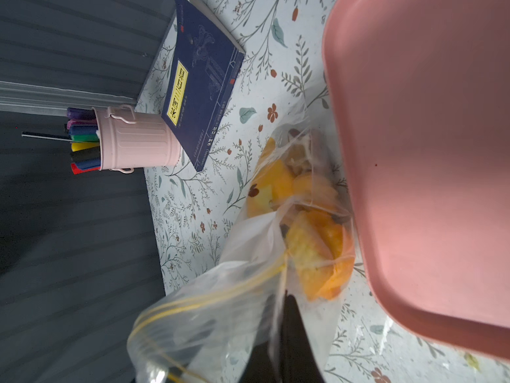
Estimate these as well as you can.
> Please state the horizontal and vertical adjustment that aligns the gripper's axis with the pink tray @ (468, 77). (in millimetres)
97 right, then 82 up
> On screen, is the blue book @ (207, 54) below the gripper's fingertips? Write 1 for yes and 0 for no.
0
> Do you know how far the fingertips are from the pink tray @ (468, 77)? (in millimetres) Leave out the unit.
144
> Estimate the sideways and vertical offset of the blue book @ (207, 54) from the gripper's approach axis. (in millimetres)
97 left, then 97 up
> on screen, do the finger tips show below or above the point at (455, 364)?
above
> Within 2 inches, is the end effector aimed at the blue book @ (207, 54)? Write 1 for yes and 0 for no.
0
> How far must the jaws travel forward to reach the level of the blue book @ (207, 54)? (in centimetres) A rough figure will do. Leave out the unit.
24
